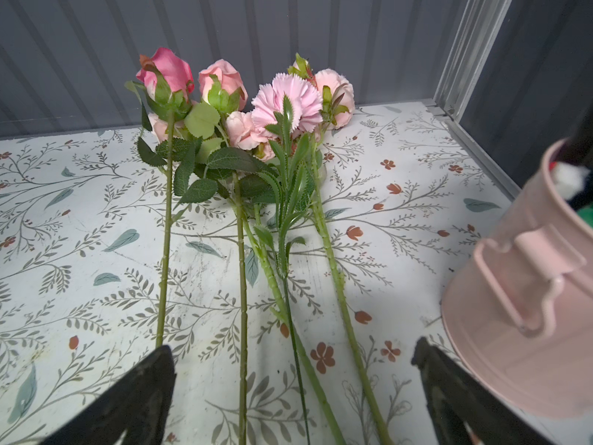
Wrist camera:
<question>Estimate depth: the worktop near x=51, y=239. Measure in centimetres. Write numbers in words.</question>
<answer>Twenty-four centimetres.</answer>
<question>Give an estimate of the distance between the pink bucket near x=532, y=307 and the worktop near x=51, y=239. Measure in centimetres. Write numbers in words.</question>
<answer>Thirty-seven centimetres.</answer>
<question>From where this photo was taken, how far away is the pink bucket near x=532, y=307 in centimetres? Write numbers in words.</question>
<answer>Eleven centimetres.</answer>
